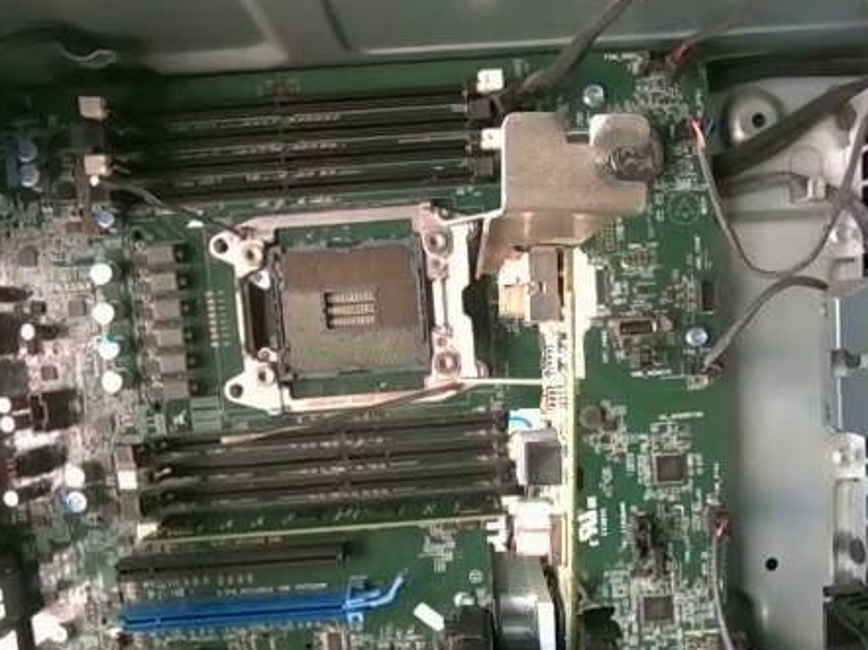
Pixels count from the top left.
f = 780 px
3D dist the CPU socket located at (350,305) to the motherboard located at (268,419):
2.2 in
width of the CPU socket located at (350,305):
3.3 in
